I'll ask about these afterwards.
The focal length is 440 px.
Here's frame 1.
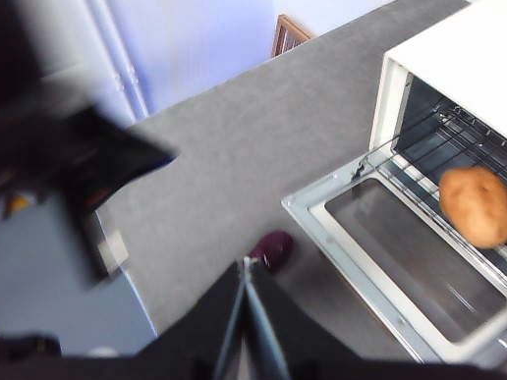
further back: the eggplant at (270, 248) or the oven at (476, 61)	the eggplant
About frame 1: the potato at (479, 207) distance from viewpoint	17.5 inches
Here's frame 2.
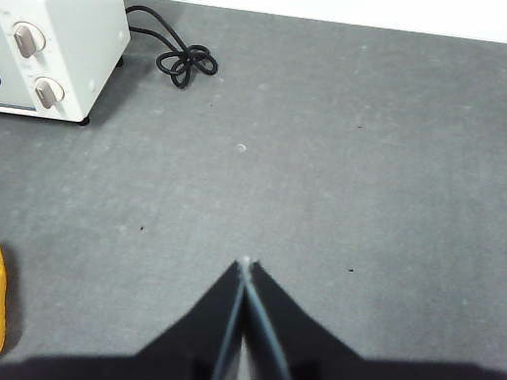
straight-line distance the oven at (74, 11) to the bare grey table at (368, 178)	16.4 inches
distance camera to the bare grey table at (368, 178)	23.5 inches
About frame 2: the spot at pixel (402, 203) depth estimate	22.6 inches
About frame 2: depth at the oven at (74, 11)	19.9 inches
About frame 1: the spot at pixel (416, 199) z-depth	22.4 inches
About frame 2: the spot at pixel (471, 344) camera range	18.2 inches
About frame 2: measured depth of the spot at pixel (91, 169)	22.7 inches
